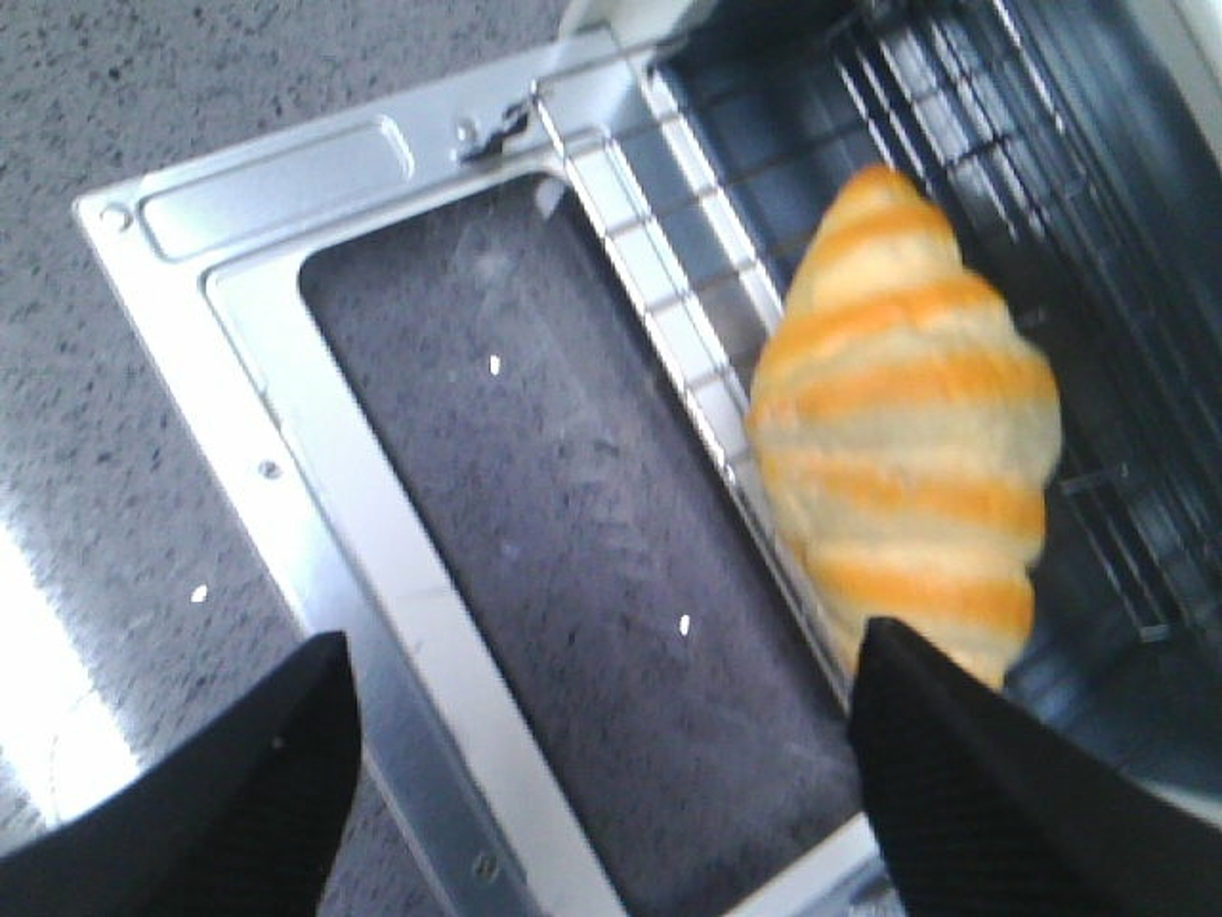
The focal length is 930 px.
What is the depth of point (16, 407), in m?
0.256
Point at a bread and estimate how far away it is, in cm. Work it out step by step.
Location: (905, 415)
Opposite edges: (752, 396), (1058, 446)
Apparent size = sqrt((1058 - 752)^2 + (446 - 396)^2) = 310 px
Physical size ≈ 7.5 cm
Distance from the camera = focal length * physical size / apparent size = 930 * 7.5 / 310 = 22.5 cm
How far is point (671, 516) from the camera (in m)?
0.321
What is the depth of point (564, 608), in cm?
30.2
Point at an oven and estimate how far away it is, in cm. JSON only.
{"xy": [455, 319], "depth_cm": 30.5}
